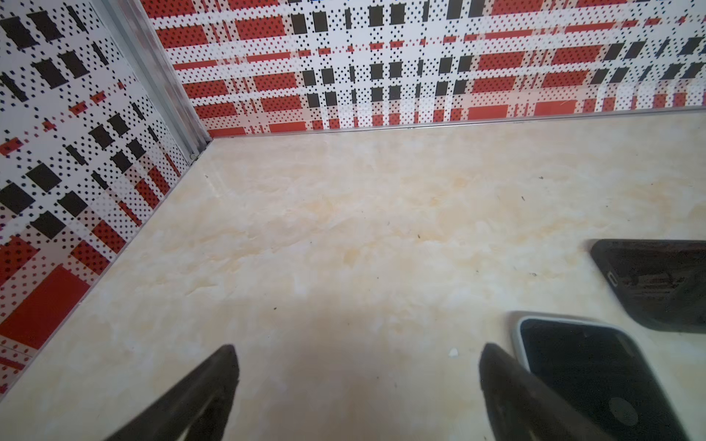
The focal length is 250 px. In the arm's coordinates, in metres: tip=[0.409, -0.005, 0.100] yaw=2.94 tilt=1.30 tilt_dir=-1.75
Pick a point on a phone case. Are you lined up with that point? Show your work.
Phone case: pixel (649, 282)
Going straight down, the gripper lands at: (369, 420)
Gap right in the image ≈ 0.218 m
Gap up in the image ≈ 0.072 m
Image right, in the arm's axes = (cos(yaw), sin(yaw)) = (cos(2.94), sin(2.94)) = (-0.980, 0.200)
Image up, in the arm's axes = (-sin(yaw), cos(yaw)) = (-0.200, -0.980)
Move = gap right · image right + gap up · image up = 0.218 · (-0.980, 0.200) + 0.072 · (-0.200, -0.980) = (-0.228, -0.027) m
New position = tip + move = (0.409, -0.005) + (-0.228, -0.027) = (0.181, -0.032) m
Distance to move = √((-0.228)² + (-0.027)²) = 0.230 m
Lined up (within 0.02 m)? 0.230 ≥ 0.02, so no
